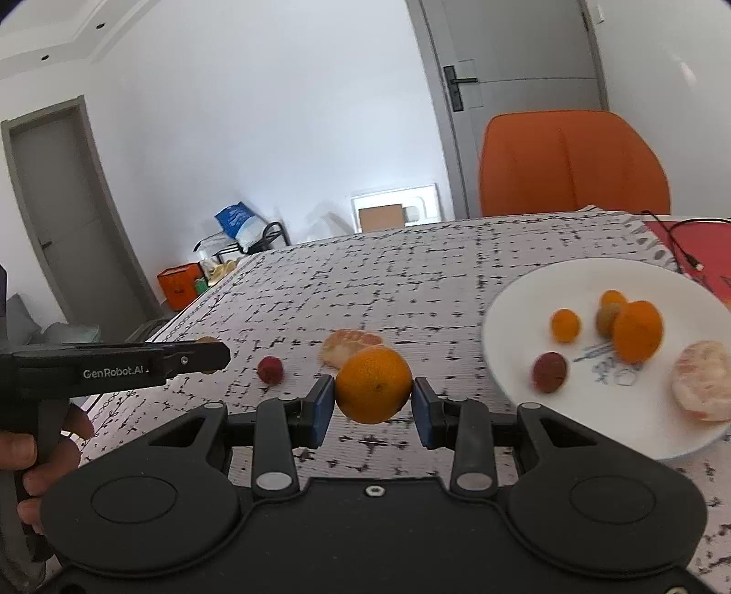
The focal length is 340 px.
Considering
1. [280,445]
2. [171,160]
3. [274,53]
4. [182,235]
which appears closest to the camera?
[280,445]

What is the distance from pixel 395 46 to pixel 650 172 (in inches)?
52.42

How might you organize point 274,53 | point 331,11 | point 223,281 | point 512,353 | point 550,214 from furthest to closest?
1. point 274,53
2. point 331,11
3. point 223,281
4. point 550,214
5. point 512,353

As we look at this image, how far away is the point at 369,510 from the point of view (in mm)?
50

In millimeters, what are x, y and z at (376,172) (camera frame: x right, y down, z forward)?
(7, -679, 1707)

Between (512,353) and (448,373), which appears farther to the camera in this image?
(448,373)

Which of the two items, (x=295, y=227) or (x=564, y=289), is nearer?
(x=564, y=289)

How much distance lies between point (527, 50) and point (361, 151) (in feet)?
3.335

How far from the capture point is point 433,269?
39.4 cm

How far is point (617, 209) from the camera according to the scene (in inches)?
24.37

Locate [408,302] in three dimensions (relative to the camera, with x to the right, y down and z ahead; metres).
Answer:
(0.033, 0.000, 0.341)

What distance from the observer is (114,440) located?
247 mm

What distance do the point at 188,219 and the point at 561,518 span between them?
2.601m

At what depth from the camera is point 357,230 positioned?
1.850 meters

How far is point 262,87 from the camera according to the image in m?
1.555

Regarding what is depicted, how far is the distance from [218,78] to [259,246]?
3.602ft

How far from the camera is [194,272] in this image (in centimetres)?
217.8

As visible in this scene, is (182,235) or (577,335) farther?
(182,235)

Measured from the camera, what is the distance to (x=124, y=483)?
0.147ft

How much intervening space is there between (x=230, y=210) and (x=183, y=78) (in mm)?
992

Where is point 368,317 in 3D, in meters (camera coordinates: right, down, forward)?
(-0.006, 0.016, 0.334)

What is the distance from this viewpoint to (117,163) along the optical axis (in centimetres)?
200.1

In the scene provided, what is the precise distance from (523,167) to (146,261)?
2.928 meters
